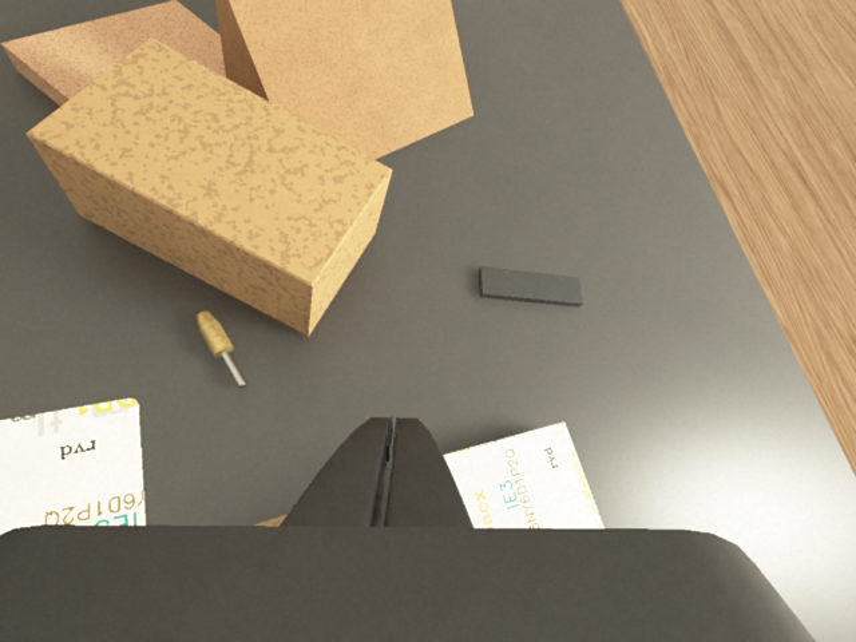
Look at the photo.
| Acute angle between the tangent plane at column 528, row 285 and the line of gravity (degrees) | 90 |
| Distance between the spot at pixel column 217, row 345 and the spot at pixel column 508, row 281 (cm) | 15.2 |
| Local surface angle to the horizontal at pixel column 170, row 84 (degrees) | 0 |
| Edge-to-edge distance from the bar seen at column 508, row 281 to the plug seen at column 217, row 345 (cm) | 12.6 |
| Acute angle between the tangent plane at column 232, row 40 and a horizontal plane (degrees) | 90 |
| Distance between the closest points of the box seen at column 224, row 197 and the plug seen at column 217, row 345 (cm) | 1.3 |
